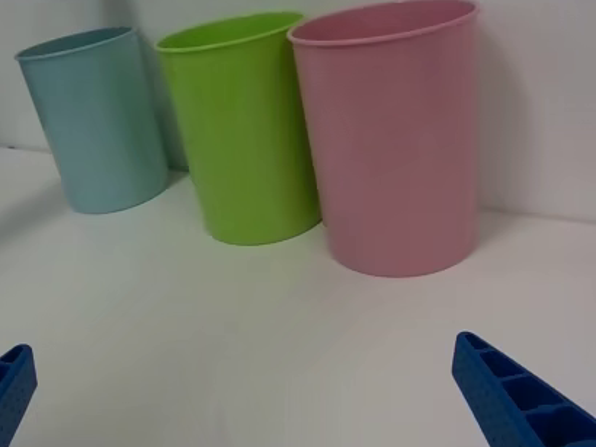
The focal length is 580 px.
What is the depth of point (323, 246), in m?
0.566
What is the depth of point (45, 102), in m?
0.669
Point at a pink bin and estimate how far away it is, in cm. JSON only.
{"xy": [391, 112], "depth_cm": 42.3}
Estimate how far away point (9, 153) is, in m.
1.040
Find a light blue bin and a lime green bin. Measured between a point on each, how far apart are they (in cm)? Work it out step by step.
Light blue bin: at (95, 107), depth ≈ 66.7 cm
Lime green bin: at (239, 109), depth ≈ 51.8 cm
Difference across the image ≈ 17.0 cm
Depth difference = 66.7 - 51.8 = 14.9 cm
Total distance = √(difference across the image² + depth difference²) = √(17.0² + 14.9²) = 22.6 cm
